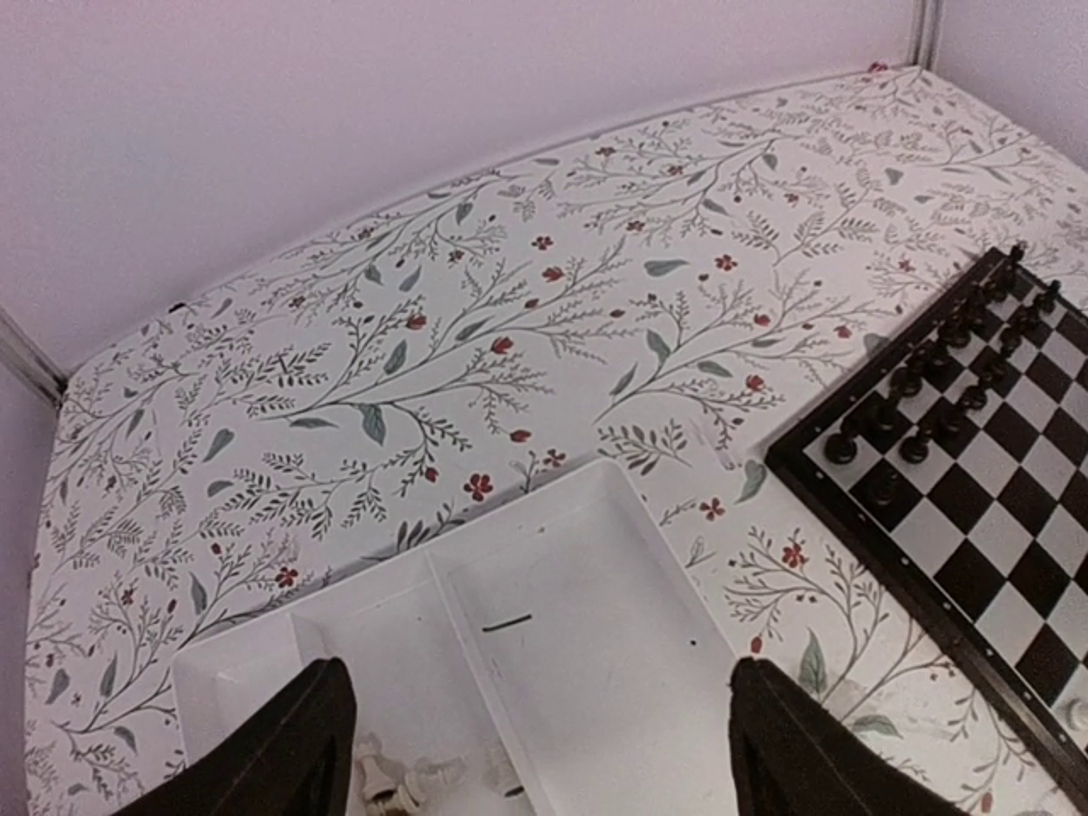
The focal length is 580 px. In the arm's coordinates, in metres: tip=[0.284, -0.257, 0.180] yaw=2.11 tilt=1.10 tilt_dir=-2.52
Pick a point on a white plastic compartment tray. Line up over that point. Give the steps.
White plastic compartment tray: pixel (602, 692)
Spot straight below the gripper: (599, 745)
Offset right in the picture ~ 0.002 m
Offset up in the picture ~ 0.025 m
Picture right, in the arm's axes = (cos(yaw), sin(yaw)) = (cos(2.11), sin(2.11)) = (-0.513, 0.858)
Picture up, in the arm's axes = (-sin(yaw), cos(yaw)) = (-0.858, -0.513)
Move = offset right * picture right + offset up * picture up = 0.002 * (-0.513, 0.858) + 0.025 * (-0.858, -0.513) = (-0.022, -0.011) m
Target = tip + move = (0.284, -0.257) + (-0.022, -0.011) = (0.262, -0.268) m
Length of the move = sqrt((-0.022)**2 + (-0.011)**2) = 0.025 m
Lined up before moving (within 0.02 m)? 0.025 >= 0.02, so no
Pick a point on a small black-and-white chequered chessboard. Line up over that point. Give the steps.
Small black-and-white chequered chessboard: pixel (976, 543)
Spot straight below the gripper: (599, 745)
Offset right in the picture ~ 0.198 m
Offset up in the picture ~ 0.067 m
Picture right, in the arm's axes = (cos(yaw), sin(yaw)) = (cos(2.11), sin(2.11)) = (-0.513, 0.858)
Picture up, in the arm's axes = (-sin(yaw), cos(yaw)) = (-0.858, -0.513)
Move = offset right * picture right + offset up * picture up = 0.198 * (-0.513, 0.858) + 0.067 * (-0.858, -0.513) = (-0.159, 0.136) m
Target = tip + move = (0.284, -0.257) + (-0.159, 0.136) = (0.125, -0.121) m
Length of the move = sqrt((-0.159)**2 + 0.136**2) = 0.209 m
Lined up before moving (within 0.02 m)? 0.209 >= 0.02, so no
